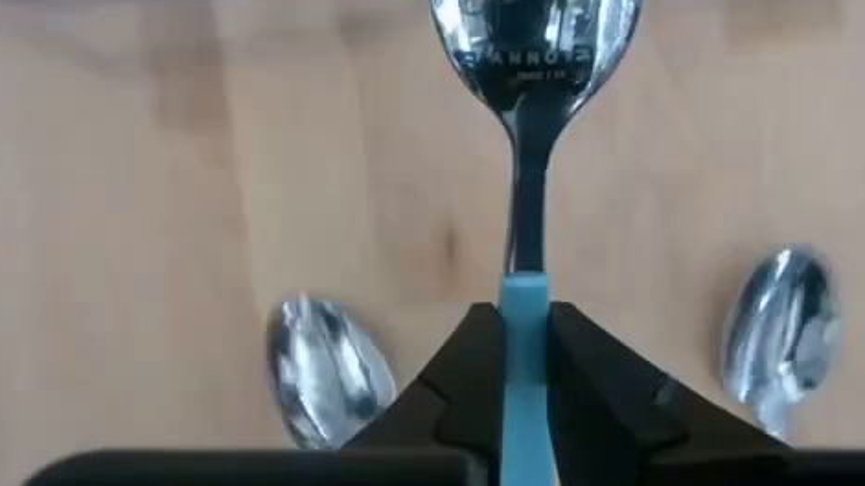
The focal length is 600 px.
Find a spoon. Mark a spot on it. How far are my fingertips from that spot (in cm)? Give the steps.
Where the fingertips would meet: pixel (521, 325), depth: about 10.9 cm
Spoon: pixel (783, 328), depth: about 20.0 cm
Ahead = object depth - fingertip depth = 20.0 - 10.9 = 9.1 cm
Right of the fingertips: about 9.7 cm
Down from the fingertips: about 1.7 cm
Straight-line distance = sqrt(ahead^2 + right^2 + down^2) = sqrt(9.1^2 + 9.7^2 + 1.7^2) = 13.4 cm
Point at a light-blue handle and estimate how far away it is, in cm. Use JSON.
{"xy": [525, 457], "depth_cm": 9.6}
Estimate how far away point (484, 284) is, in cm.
21.1
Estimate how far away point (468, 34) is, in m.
0.108
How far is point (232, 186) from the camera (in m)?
0.213
